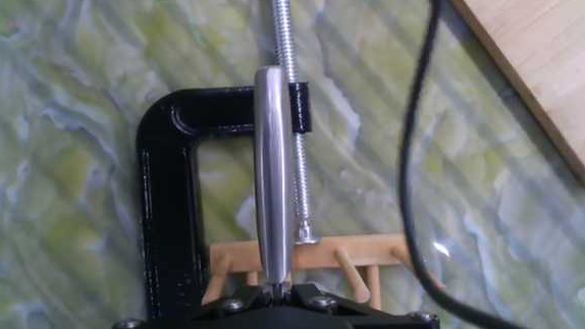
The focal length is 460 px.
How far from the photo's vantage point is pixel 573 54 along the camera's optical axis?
35.0 cm

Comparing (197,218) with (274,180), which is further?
(197,218)

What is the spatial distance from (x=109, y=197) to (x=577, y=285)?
0.38m

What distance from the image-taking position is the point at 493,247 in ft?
1.22

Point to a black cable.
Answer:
(406, 188)

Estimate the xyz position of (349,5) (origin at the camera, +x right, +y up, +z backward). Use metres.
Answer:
(0.044, 0.123, -0.358)

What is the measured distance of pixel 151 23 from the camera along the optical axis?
1.160 feet

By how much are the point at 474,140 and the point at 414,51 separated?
3.32 inches

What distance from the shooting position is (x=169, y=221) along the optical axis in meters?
0.35

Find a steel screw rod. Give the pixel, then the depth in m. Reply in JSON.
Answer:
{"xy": [284, 35], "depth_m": 0.342}

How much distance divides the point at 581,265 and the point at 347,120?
22.2cm

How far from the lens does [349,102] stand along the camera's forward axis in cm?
36.2

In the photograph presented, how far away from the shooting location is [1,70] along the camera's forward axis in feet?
1.15

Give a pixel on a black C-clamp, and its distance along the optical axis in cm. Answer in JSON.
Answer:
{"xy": [170, 188], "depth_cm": 34.7}

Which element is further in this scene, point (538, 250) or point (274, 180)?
point (538, 250)

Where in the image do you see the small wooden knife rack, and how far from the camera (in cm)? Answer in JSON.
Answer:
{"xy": [335, 257], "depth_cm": 34.7}

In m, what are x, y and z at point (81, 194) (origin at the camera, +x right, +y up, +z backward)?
(-0.165, -0.023, -0.358)

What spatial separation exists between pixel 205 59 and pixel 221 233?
5.39 inches

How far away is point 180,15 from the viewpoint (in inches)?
13.93

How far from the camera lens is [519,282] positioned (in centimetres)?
37.3

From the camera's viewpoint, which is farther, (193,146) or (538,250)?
(538,250)
